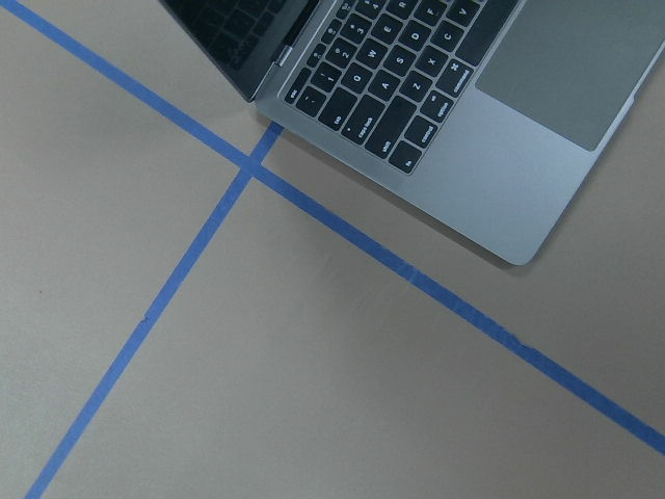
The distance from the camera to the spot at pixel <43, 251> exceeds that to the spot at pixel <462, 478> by 5.0 centimetres.
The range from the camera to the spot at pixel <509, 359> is 30.9 centimetres.
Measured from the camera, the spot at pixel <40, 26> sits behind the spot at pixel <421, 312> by 5.0 centimetres.
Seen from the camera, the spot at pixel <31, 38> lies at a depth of 36.9 centimetres.
